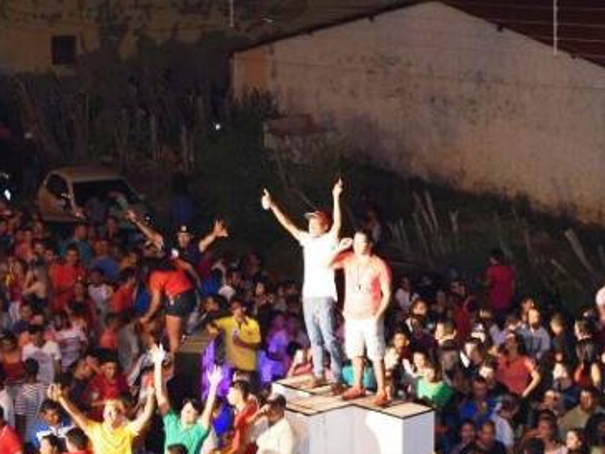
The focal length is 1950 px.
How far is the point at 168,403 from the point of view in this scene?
15.1 metres

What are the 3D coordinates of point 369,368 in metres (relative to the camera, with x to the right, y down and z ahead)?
(0.52, 1.10, 15.18)

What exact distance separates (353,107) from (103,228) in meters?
10.6

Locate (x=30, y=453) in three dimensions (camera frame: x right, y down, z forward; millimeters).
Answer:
(-2069, 1722, 14913)

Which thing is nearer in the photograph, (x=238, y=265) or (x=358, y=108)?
(x=238, y=265)

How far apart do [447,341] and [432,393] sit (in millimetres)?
1170

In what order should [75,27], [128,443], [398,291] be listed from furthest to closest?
[75,27], [398,291], [128,443]

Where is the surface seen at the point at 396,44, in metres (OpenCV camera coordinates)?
(1.50, -2.92, 31.05)

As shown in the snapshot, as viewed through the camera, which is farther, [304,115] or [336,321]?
[304,115]

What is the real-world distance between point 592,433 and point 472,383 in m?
1.58

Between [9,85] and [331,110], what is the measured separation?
246 inches

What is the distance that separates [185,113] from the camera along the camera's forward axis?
108 feet

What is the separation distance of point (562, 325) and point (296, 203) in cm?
1110

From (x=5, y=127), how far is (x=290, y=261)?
7.88 meters

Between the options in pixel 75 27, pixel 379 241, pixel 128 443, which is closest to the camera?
pixel 128 443

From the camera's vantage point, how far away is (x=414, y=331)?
1670 centimetres

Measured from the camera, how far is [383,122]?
31303 mm

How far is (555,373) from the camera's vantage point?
49.7 ft

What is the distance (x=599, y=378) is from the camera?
15196mm

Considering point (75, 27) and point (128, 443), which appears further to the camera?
point (75, 27)

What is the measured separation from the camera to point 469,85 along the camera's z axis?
2967 centimetres

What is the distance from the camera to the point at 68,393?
1570 centimetres

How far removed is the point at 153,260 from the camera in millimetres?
19303
